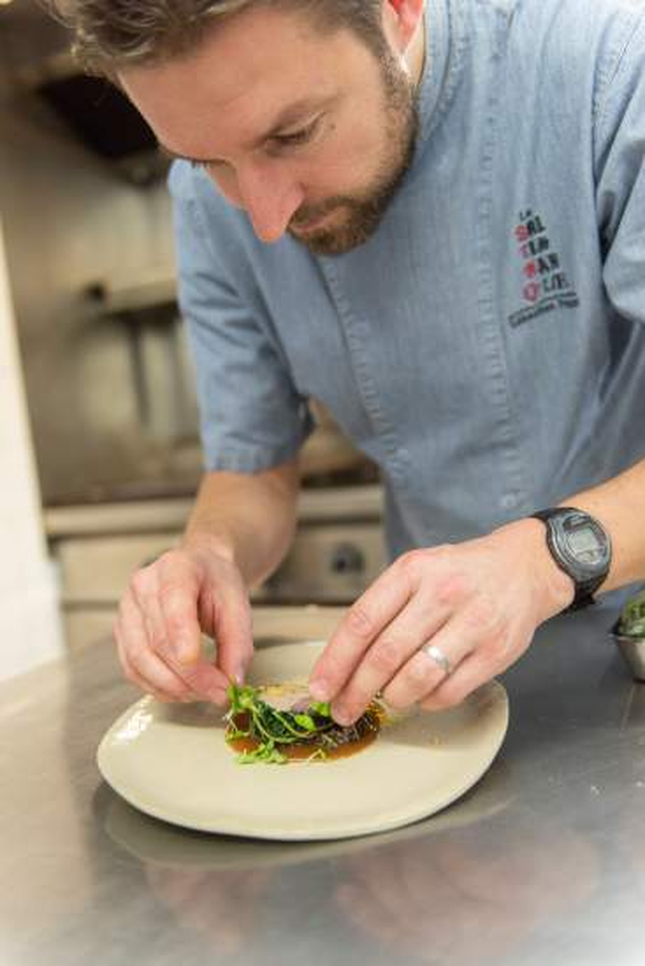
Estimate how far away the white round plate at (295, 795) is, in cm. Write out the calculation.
Opposite edges: (101, 742), (504, 742)
Real size ≈ 32.7 cm
Size in pixels = 504 - 101 = 403 px
Focal length ≈ 990 px
Depth = focal length * real size / size in pixels = 990 * 32.7 / 403 = 80.3 cm
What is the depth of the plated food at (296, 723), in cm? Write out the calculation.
Opposite edges: (225, 723), (383, 723)
Real size ≈ 13.8 cm
Size in pixels = 383 - 225 = 158 px
Depth = focal length * real size / size in pixels = 990 * 13.8 / 158 = 86.5 cm
